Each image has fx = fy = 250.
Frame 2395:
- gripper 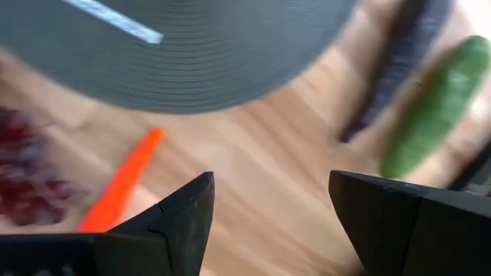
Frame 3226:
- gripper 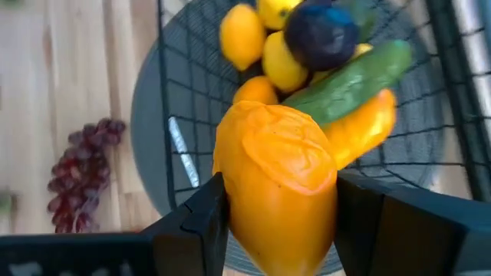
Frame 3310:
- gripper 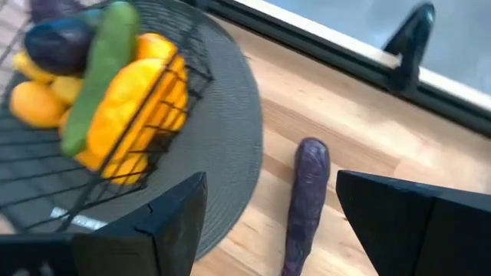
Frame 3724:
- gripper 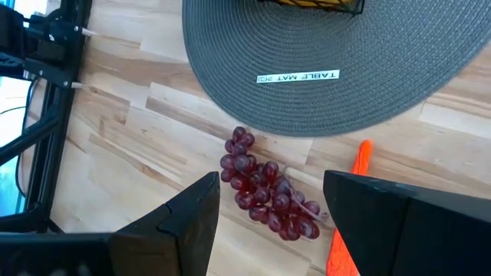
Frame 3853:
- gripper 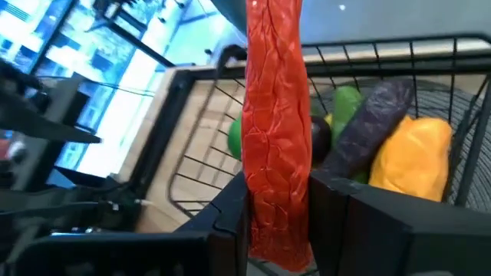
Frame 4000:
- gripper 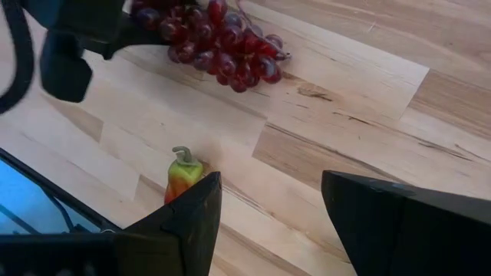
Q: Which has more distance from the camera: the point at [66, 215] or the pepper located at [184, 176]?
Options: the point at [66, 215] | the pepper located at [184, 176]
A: the point at [66, 215]
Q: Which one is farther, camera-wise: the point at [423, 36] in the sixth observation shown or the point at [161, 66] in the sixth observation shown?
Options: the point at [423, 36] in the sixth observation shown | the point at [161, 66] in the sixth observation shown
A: the point at [161, 66] in the sixth observation shown
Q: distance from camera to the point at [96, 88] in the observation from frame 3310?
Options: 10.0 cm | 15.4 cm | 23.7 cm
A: 23.7 cm
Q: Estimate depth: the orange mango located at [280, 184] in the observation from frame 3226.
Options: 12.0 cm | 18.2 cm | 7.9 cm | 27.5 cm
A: 7.9 cm
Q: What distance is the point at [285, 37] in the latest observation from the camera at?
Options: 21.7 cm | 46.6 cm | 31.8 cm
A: 21.7 cm
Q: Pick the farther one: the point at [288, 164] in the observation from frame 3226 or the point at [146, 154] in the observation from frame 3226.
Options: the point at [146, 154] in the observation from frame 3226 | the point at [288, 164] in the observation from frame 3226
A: the point at [146, 154] in the observation from frame 3226
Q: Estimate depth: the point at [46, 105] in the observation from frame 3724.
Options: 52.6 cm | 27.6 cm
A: 52.6 cm
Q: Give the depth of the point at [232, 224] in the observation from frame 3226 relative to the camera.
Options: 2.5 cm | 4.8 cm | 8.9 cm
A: 8.9 cm
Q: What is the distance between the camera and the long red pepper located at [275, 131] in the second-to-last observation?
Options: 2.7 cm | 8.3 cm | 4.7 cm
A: 8.3 cm
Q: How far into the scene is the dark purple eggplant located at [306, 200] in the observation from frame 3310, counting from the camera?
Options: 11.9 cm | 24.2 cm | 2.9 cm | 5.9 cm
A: 24.2 cm
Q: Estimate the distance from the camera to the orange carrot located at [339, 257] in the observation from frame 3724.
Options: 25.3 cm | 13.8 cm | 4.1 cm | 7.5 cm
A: 25.3 cm
